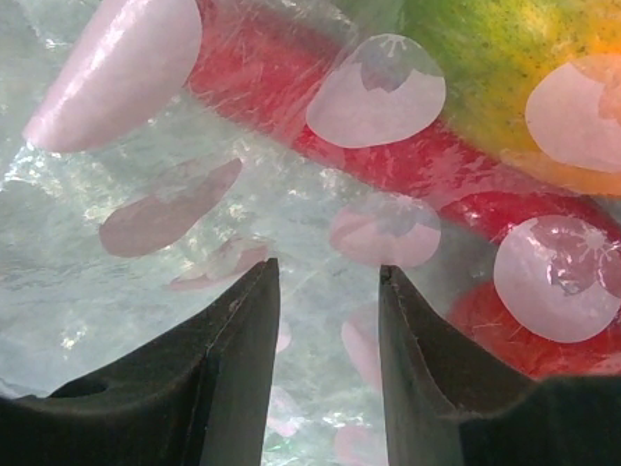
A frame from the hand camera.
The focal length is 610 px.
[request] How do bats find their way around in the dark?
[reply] Most bats use echolocation, making high-pitched calls and listening for the echoes.
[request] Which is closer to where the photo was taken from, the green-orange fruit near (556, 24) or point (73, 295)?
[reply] green-orange fruit near (556, 24)
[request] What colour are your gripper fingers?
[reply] Black or dark grey
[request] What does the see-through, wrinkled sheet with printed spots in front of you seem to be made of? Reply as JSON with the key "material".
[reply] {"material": "plastic"}
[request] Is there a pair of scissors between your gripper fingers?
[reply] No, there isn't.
